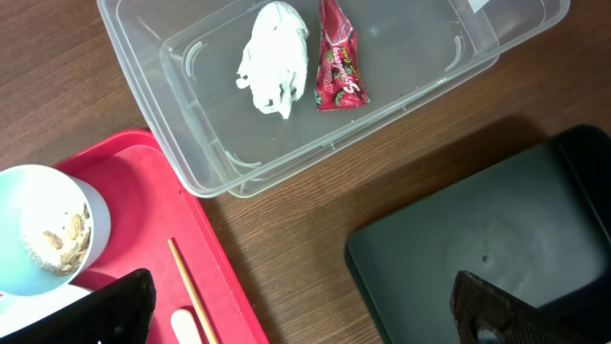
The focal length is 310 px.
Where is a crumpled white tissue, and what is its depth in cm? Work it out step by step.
Pixel: (272, 58)
Opposite edges: (243, 49), (307, 67)
Size in pixels = √((307 − 243)² + (67 − 49)²) = 66 px
True size ≈ 6.5 cm
Depth = focal length × true size / size in pixels = 310 × 6.5 / 66 = 30.5 cm
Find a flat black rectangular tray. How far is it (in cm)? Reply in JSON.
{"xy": [496, 238], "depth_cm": 31.7}
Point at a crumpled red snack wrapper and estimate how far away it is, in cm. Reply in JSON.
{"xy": [336, 58], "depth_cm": 31.1}
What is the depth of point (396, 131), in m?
0.325
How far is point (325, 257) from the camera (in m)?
0.320
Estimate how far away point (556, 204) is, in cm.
31.8
